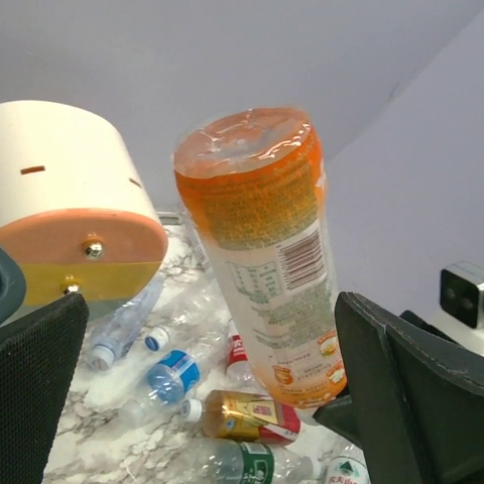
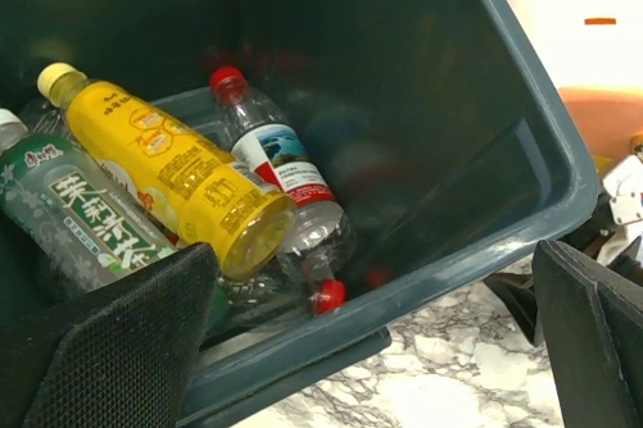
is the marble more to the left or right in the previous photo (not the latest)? left
